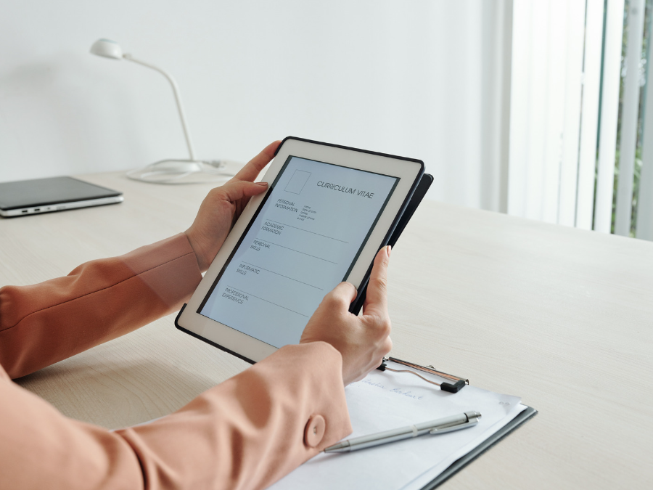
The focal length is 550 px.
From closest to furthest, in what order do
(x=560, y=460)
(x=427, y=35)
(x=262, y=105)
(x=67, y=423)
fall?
(x=67, y=423), (x=560, y=460), (x=262, y=105), (x=427, y=35)

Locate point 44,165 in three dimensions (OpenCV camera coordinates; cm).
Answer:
(-82, -23, 163)

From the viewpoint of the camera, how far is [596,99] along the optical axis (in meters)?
2.35

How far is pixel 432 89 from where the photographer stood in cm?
252

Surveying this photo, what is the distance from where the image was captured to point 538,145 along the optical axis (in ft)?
8.84

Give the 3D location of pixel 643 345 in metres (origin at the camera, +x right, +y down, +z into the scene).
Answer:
(0.35, 0.11, 0.60)

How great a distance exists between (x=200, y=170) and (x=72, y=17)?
558 mm

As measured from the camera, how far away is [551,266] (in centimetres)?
86

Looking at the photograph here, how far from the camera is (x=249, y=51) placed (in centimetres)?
196

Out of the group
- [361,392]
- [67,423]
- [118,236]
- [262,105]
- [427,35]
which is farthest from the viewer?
[427,35]

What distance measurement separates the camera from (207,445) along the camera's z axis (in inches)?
14.9

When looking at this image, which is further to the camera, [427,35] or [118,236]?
[427,35]

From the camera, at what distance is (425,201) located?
4.37 feet

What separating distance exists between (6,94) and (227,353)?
52.3 inches

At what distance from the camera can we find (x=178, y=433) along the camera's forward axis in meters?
0.38

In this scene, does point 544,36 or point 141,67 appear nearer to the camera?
point 141,67

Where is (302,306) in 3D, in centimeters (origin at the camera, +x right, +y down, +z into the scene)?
(-2, 6, 54)

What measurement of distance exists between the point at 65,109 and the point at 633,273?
154cm

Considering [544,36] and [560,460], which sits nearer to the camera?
[560,460]

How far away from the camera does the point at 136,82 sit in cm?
175

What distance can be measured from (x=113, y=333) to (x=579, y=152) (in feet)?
7.82

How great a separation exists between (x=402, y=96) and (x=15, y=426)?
2315 mm

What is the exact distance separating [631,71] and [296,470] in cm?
233
